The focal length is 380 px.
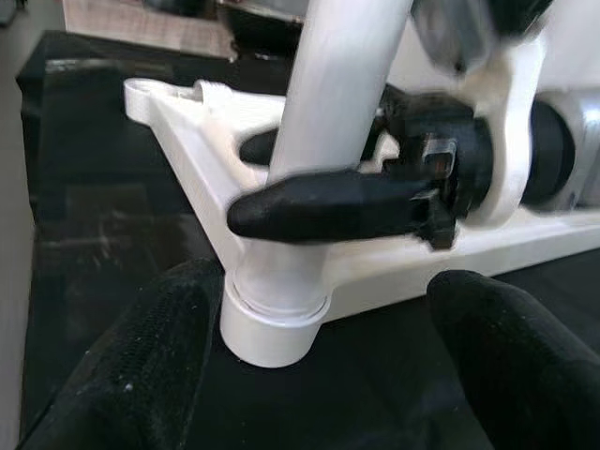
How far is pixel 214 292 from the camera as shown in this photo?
9.3 cm

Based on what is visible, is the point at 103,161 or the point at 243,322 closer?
the point at 243,322

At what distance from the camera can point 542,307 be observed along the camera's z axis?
72mm

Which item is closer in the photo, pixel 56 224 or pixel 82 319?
pixel 82 319

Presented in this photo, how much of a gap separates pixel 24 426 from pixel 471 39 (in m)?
0.21

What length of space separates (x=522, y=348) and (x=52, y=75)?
1.740ft

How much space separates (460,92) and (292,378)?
14.5 centimetres

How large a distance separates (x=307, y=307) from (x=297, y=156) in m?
0.07

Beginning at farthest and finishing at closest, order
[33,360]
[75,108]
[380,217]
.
[75,108], [33,360], [380,217]

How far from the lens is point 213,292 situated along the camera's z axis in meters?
0.09

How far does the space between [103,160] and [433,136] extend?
273 millimetres

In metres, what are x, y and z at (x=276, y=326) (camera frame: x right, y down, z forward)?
(-0.012, 0.045, 0.172)

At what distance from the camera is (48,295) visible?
0.18m

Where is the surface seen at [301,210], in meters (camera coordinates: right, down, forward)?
(0.000, -0.006, 0.117)

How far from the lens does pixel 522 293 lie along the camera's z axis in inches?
3.01

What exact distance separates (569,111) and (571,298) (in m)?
0.24

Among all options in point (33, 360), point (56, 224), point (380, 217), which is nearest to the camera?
point (380, 217)

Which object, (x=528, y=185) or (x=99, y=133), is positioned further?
(x=99, y=133)

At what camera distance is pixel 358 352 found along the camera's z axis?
20.3cm

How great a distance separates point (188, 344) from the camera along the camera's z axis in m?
0.07

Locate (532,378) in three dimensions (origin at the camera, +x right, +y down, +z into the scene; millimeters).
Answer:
(39, 25, 63)

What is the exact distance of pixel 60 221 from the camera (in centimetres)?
23.1

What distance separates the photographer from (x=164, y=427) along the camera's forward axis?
62 mm
